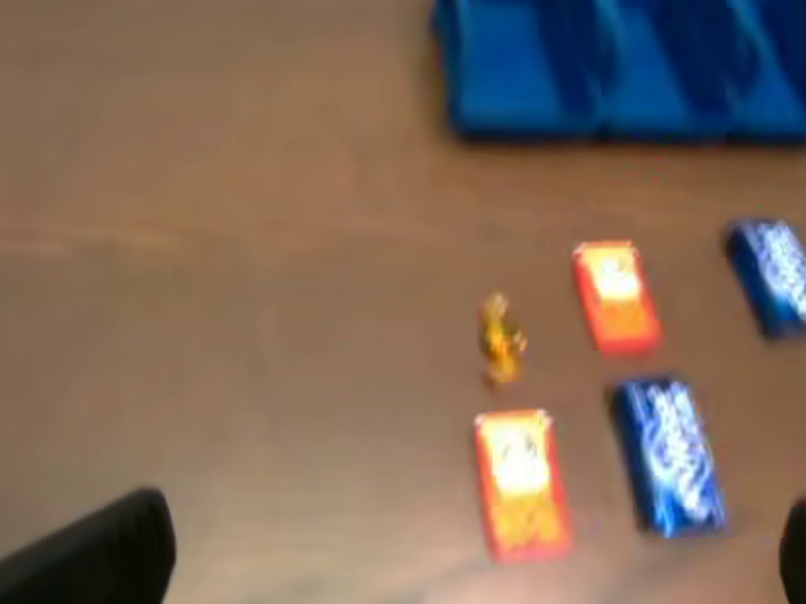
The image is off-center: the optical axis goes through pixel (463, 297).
**Question:** With the camera at the origin and axes x right, y down, z forward, what are the coordinates of the gold candy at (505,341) in mm?
**Answer:** (23, 24, 349)

